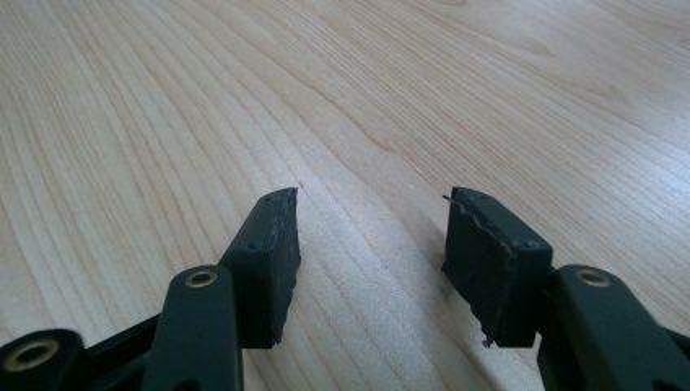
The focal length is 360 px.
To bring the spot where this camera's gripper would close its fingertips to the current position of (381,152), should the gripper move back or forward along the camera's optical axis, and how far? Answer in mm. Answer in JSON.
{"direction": "forward", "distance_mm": 19}

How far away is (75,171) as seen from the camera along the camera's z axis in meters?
0.127

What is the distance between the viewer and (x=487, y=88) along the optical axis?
0.148m

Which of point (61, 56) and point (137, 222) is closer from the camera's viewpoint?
point (137, 222)

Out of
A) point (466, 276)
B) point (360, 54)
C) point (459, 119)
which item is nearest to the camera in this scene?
point (466, 276)

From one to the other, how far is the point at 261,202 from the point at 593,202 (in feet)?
0.360

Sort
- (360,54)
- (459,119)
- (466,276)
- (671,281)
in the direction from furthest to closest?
(360,54) > (459,119) > (671,281) > (466,276)

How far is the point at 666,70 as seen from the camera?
0.153m

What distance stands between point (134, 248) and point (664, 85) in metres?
0.215

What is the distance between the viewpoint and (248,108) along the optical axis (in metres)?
0.143

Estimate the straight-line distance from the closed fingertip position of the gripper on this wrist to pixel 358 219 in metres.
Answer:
0.006

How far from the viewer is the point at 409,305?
102 millimetres

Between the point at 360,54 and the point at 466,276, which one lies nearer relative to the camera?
the point at 466,276

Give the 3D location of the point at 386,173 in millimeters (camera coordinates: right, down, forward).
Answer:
(15, -8, 126)

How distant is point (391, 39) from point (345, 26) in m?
0.024

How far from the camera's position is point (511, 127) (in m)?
0.137

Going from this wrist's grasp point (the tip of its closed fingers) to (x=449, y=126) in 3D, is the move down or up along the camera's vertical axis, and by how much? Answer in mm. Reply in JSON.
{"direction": "up", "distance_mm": 33}

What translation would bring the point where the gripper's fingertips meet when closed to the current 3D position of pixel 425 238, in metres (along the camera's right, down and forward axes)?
(0.017, 0.007, 0.001)

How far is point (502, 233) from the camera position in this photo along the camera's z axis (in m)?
0.070

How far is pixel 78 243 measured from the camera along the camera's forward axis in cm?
11.3

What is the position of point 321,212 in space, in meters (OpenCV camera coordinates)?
(-0.008, 0.006, 0.118)

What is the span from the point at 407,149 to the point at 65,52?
16.2 cm

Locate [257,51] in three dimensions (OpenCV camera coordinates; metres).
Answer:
(-0.040, -0.066, 0.162)

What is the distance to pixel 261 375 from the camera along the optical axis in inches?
3.66

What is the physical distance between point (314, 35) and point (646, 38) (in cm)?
15.6

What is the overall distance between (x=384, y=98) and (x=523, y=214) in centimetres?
6.9
